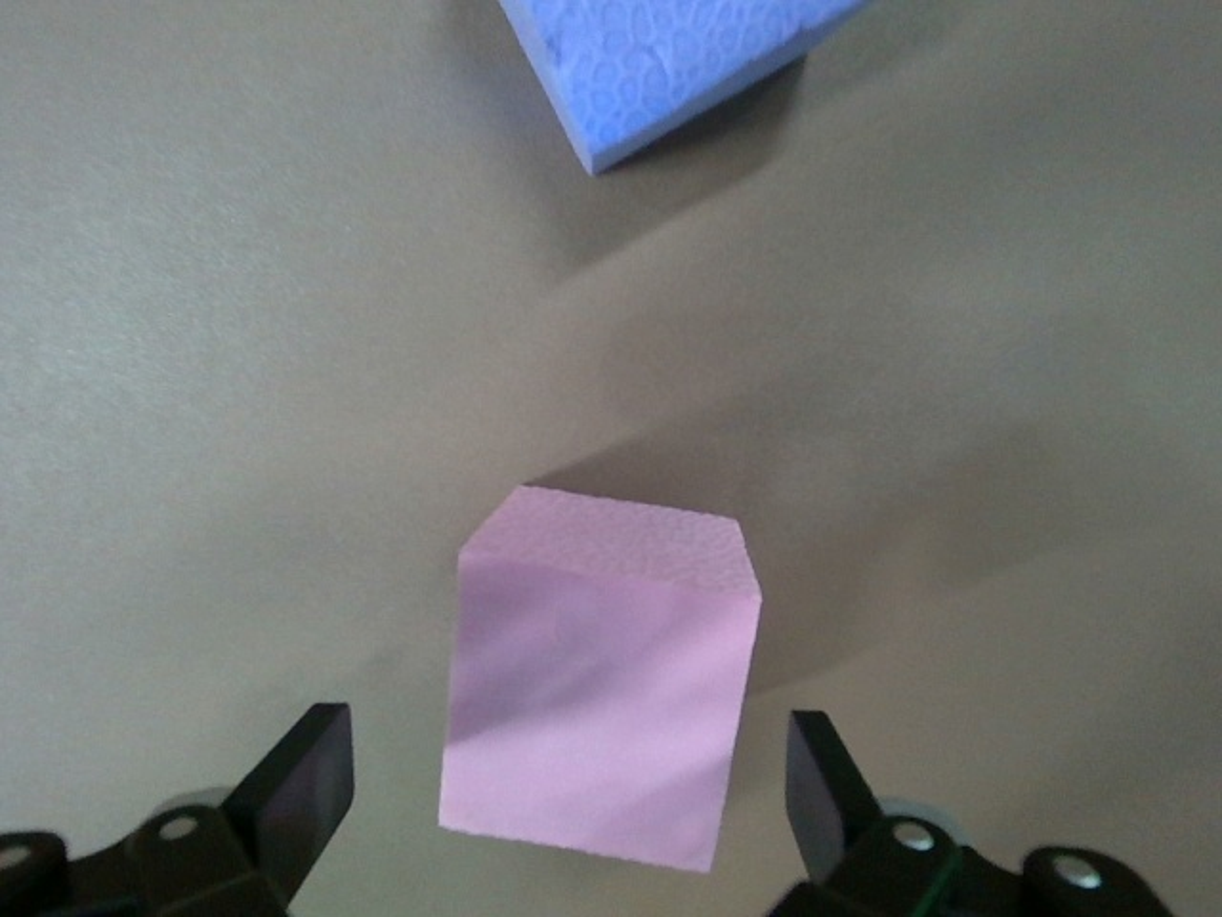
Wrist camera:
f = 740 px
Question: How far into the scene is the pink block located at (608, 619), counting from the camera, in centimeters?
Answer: 14.1 centimeters

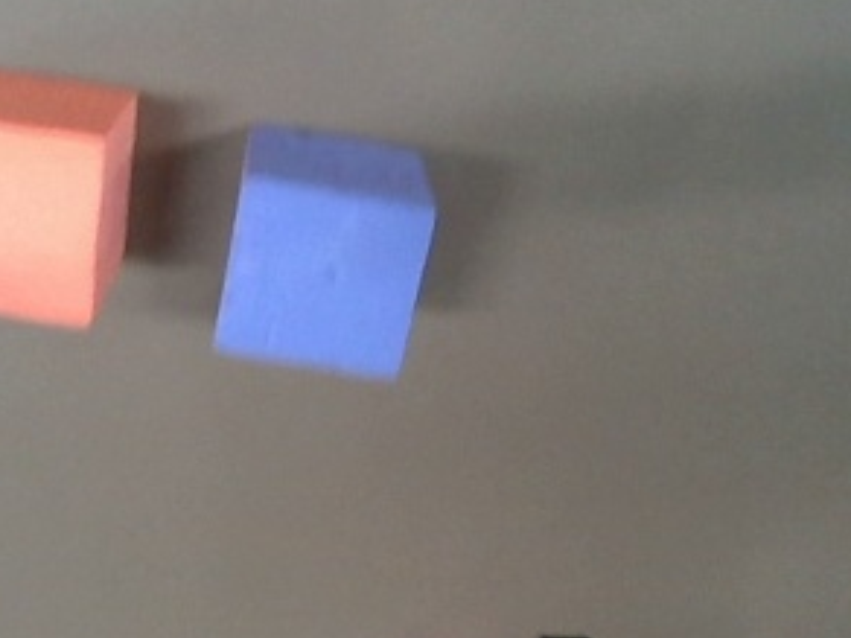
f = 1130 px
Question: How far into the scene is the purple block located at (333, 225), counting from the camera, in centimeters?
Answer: 34.3 centimeters

